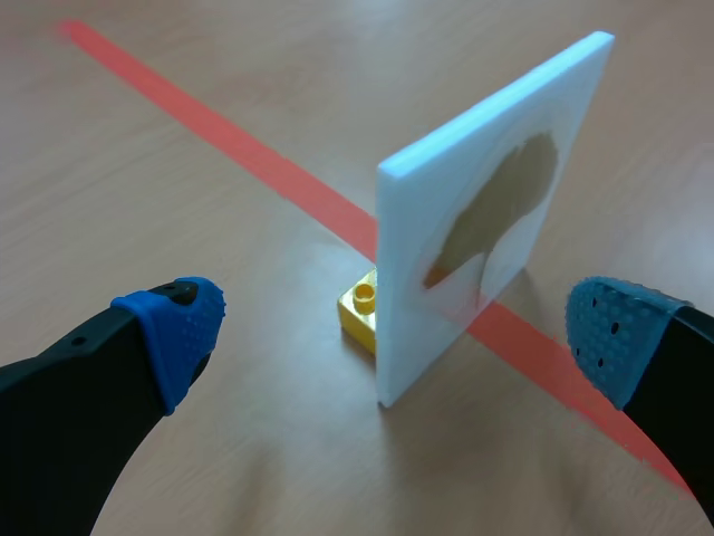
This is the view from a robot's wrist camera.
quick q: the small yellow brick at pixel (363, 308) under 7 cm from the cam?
Nope.
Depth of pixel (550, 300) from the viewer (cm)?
17.0 cm, roughly.
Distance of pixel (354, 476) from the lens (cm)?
13.8 cm or so.
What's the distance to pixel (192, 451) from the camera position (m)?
I'd say 0.144 m.
